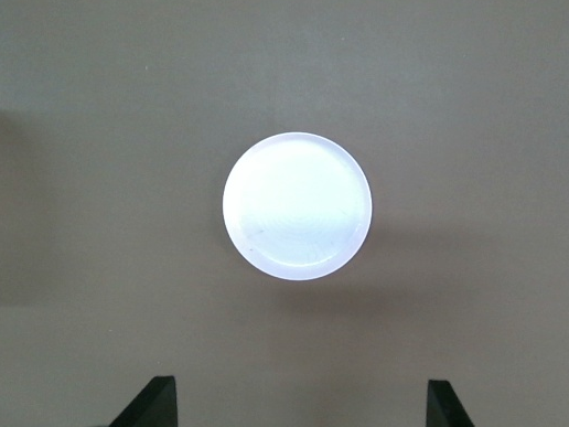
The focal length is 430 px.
[request] Do you know how wide the pink plate is?
a. 41.3 centimetres
b. 61.5 centimetres
c. 18.7 centimetres
d. 27.8 centimetres
[reply] c
[request] please estimate depth for the pink plate
a. 26.1 centimetres
b. 54.3 centimetres
[reply] b
